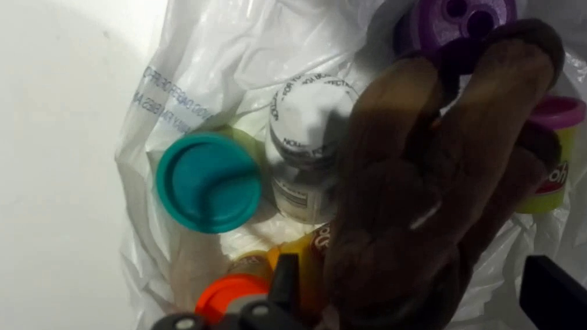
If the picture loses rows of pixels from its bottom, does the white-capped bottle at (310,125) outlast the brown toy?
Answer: yes
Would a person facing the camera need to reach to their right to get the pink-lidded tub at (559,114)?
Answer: no
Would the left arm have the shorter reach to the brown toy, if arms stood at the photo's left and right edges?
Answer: no
